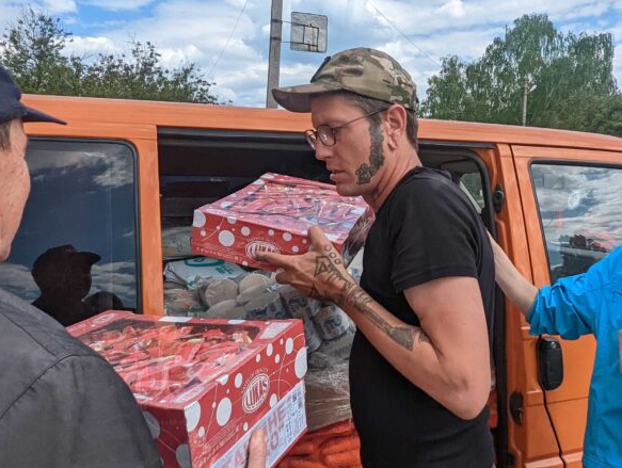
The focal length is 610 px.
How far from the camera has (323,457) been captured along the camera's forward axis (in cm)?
199

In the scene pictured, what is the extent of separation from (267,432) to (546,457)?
4.31ft

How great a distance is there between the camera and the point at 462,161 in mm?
2556

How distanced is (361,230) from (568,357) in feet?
3.12

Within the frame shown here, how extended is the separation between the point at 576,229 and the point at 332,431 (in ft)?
4.38

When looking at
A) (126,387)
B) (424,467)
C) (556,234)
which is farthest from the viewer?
(556,234)

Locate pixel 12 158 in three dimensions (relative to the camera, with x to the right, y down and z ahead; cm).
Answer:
(-42, -11, 91)

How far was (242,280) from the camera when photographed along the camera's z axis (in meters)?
2.33

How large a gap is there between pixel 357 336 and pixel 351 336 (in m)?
0.45

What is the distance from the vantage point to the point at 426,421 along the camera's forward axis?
1562 millimetres

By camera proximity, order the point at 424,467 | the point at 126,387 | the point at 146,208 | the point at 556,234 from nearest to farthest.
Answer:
1. the point at 126,387
2. the point at 424,467
3. the point at 146,208
4. the point at 556,234

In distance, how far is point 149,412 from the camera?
1.06 m

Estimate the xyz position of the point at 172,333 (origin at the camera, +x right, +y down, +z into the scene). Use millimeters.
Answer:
(-317, 231, 1438)

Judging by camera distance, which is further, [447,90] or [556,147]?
[447,90]

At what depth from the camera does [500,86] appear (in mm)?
41362

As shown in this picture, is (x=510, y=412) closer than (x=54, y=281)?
No

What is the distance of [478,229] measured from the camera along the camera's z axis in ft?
5.15

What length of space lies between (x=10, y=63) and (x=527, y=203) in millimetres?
17077

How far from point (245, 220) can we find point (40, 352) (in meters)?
1.10

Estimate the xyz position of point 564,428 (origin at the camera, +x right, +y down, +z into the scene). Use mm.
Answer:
(952, 726, 2202)

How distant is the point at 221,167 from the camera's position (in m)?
2.88

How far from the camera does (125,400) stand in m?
0.77

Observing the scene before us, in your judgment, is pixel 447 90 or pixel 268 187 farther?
pixel 447 90
